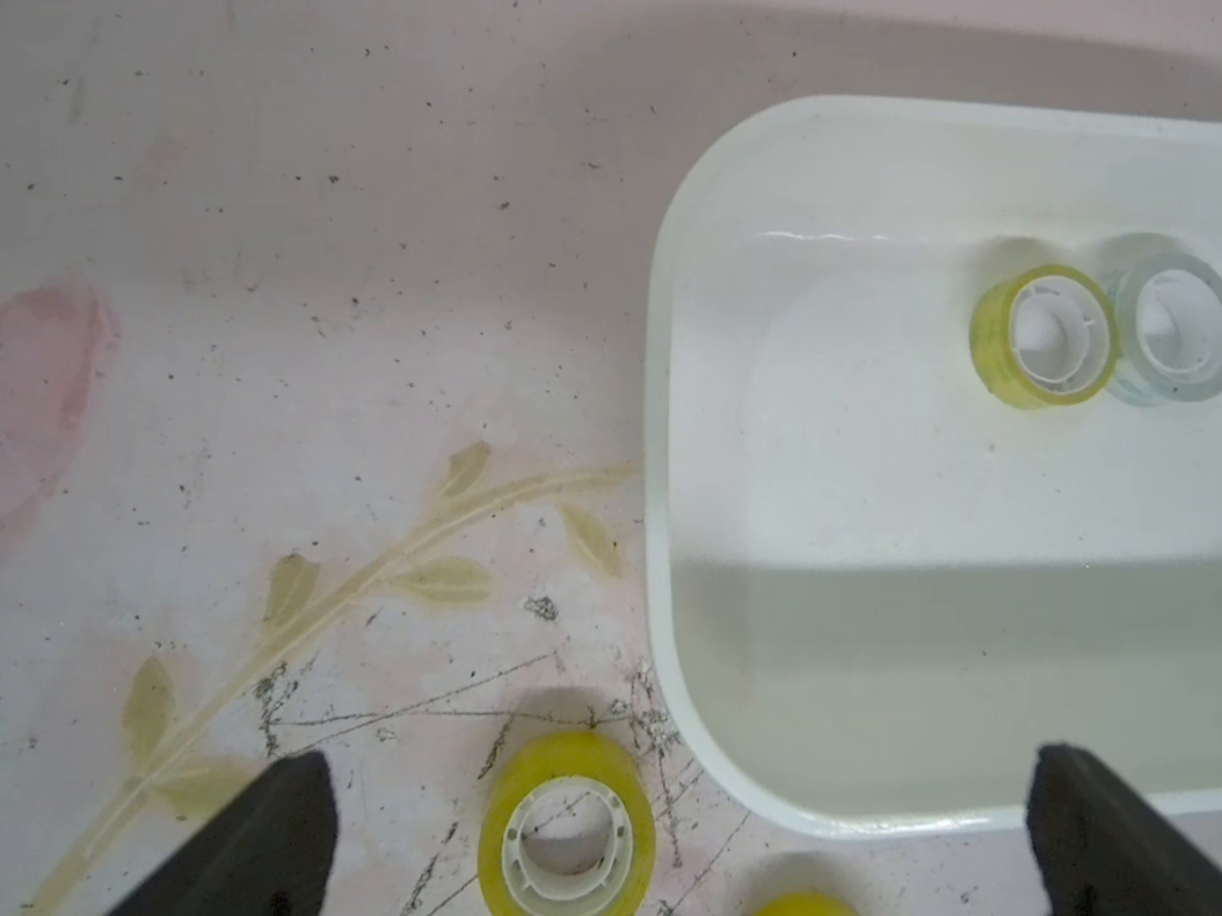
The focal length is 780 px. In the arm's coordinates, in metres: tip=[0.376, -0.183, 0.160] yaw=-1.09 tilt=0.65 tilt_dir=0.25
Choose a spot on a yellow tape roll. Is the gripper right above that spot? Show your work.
Yellow tape roll: at (552, 909)
Where the gripper would land: (601, 620)
Error right in the picture: about -0.013 m
Error up in the picture: about -0.069 m
Picture right, in the arm's axes = (cos(yaw), sin(yaw)) = (cos(-1.09), sin(-1.09)) = (0.462, -0.887)
Picture up, in the arm's axes = (-sin(yaw), cos(yaw)) = (0.887, 0.462)
Move = error right * picture right + error up * picture up = -0.013 * (0.462, -0.887) + (-0.069) * (0.887, 0.462) = (-0.067, -0.020) m
Goal = tip + move = (0.376, -0.183) + (-0.067, -0.020) = (0.309, -0.203) m
Distance to move = sqrt((-0.067)^2 + (-0.020)^2) = 0.070 m
Lined up (within 0.02 m)? 0.070 >= 0.02, so no
